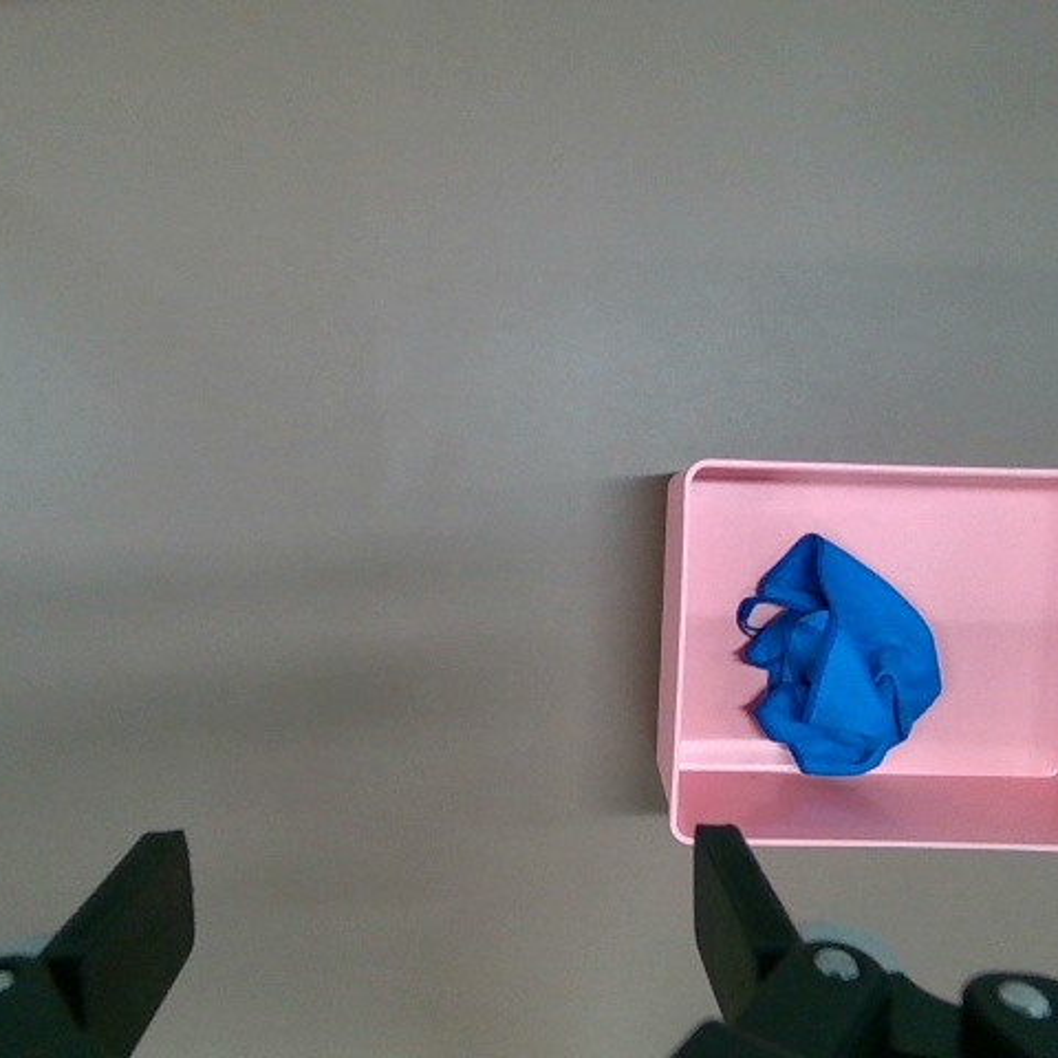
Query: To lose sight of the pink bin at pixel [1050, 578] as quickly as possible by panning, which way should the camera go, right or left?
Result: left
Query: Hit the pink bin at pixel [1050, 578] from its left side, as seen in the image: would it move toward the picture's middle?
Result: no
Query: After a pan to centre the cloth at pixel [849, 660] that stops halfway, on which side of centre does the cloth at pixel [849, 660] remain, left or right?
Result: right
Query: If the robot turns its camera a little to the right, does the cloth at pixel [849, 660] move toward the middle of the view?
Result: yes
